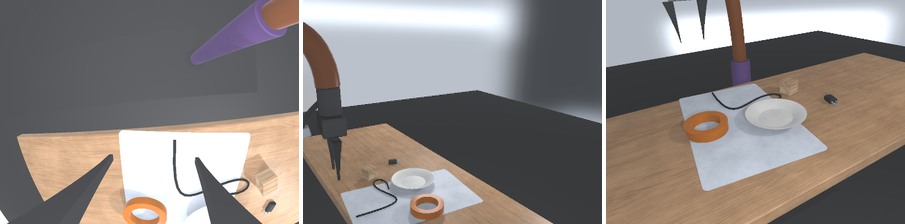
how far away is the plug at (270, 207) from the camera in this shot
a) 60.6 centimeters b) 30.7 centimeters
-> b
Depth estimate for the cube at (267, 181), please.
a) 17.0 centimeters b) 26.4 centimeters
-> b
i need the depth for the spot at (73, 112)
a) 129.3 centimeters b) 74.5 centimeters
-> a
The spot at (61, 137) is how far from the camera?
a) 15.7 centimeters b) 33.4 centimeters
-> b
